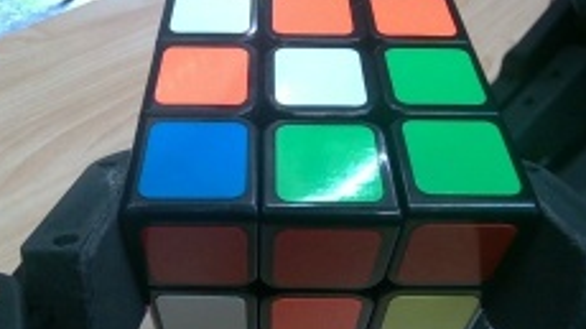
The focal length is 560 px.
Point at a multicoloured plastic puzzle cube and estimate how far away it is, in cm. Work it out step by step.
Pixel: (329, 207)
Endpoints: (128, 180), (528, 186)
Span in pixels = sqrt((528 - 128)^2 + (186 - 180)^2) = 400 px
Real span ≈ 4.9 cm
Depth = focal length * real span / span in pixels = 560 * 4.9 / 400 = 6.9 cm
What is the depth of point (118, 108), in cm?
34.3
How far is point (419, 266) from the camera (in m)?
0.07
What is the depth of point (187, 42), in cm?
8.4
